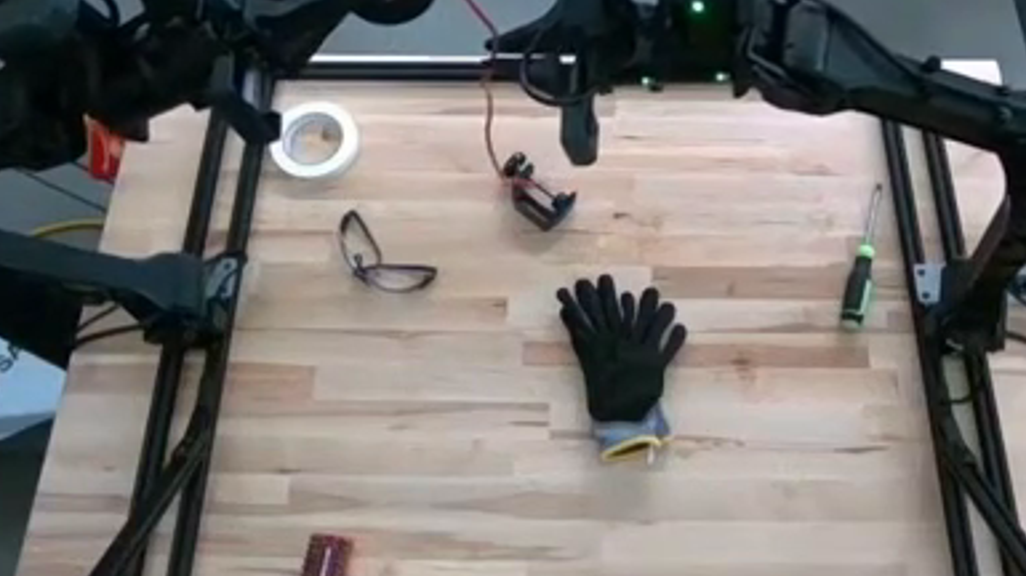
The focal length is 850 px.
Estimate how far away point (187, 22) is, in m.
0.542
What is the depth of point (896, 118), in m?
0.655
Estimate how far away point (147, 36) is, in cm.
56.7
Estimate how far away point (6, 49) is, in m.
0.505
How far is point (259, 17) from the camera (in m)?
0.547
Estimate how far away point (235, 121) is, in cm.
52.1
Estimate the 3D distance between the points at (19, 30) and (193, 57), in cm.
9.9
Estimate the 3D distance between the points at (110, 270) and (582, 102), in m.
0.544
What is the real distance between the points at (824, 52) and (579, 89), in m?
0.185
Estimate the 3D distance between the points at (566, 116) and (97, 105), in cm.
32.5
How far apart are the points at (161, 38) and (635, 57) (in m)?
0.331
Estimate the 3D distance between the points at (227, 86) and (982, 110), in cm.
53.0
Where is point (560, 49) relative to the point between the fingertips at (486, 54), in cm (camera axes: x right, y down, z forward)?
6.3, -0.6, 0.8
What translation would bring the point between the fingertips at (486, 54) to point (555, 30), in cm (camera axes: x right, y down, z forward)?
5.8, -1.6, -2.1
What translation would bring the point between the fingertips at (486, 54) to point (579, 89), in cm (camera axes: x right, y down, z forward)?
7.7, 3.6, -4.8
